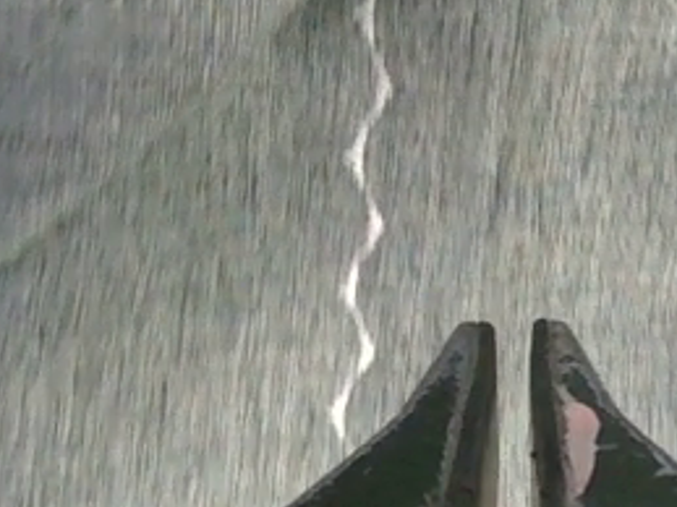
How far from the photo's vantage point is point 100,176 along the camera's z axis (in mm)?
172

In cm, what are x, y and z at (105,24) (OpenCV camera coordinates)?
(-3.2, -3.2, 16.5)

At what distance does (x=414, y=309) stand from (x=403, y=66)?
4.2 centimetres

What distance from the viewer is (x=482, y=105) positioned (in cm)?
18.8

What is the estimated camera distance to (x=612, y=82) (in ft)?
0.630

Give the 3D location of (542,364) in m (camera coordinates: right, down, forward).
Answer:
(0.023, 0.012, 0.126)

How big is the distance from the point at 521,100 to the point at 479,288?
3.4 centimetres

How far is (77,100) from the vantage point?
167mm

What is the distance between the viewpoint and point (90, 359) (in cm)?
18.0

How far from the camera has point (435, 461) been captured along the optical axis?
0.098m

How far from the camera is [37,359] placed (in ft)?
0.584

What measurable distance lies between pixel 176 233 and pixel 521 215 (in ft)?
0.195

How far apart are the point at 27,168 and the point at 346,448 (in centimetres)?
7.1

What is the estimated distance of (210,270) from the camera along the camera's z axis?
0.597 ft

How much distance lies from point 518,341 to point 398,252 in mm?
30

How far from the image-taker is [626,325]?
0.209m

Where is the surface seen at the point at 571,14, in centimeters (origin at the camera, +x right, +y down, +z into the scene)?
(3.9, -4.0, 18.6)

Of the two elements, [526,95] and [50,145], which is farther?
[526,95]

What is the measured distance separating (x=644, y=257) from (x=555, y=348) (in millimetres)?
81
